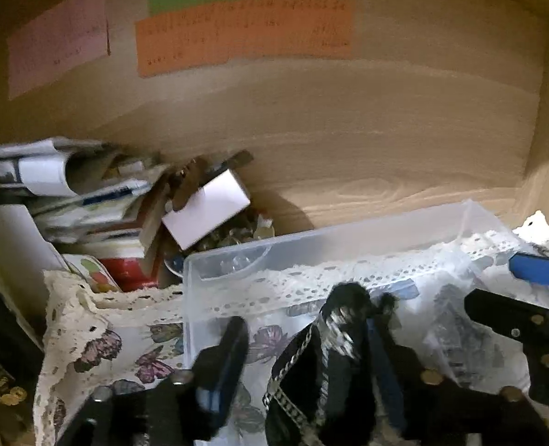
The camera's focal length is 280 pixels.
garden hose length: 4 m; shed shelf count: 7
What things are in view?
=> Clear plastic bin, black gripper, dark item with pale trim, butterfly-print cloth, papers and books, small white box, wooden panel, coloured paper
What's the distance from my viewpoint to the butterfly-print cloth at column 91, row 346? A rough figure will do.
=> 19 centimetres
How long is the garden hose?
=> The garden hose is 4 m long.
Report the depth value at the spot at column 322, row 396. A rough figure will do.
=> 10 centimetres
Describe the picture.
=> A black gripper reaches over a clear plastic bin holding a dark item with pale trim, on a butterfly-print cloth in front of a wooden panel, with a stack of papers and books to the left.
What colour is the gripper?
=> Black
